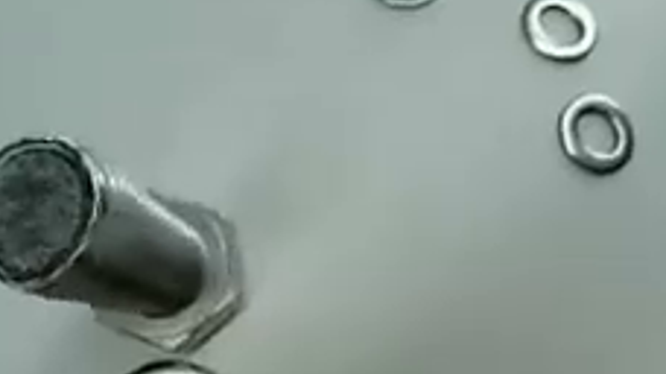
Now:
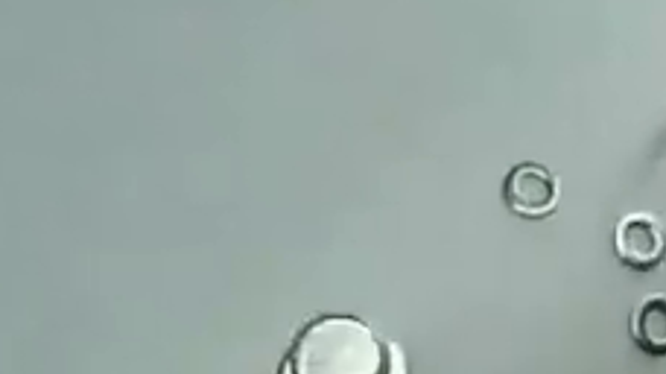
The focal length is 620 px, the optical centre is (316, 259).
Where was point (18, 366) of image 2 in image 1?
out of view
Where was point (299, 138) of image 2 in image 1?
out of view
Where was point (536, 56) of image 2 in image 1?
out of view
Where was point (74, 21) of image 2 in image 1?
out of view
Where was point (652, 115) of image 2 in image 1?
out of view
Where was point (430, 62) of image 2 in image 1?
out of view
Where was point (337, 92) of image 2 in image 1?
out of view
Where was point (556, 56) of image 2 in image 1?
out of view
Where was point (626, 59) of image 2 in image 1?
out of view
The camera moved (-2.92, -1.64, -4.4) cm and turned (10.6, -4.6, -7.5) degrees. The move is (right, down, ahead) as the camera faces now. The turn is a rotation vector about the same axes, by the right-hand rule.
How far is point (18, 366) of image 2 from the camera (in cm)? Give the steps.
Match in image 1: out of view, so can't triangulate
Depth by eye ≈ 18.6 cm
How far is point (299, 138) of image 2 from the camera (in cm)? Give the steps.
Match in image 1: out of view, so can't triangulate
Depth by eye ≈ 20.5 cm
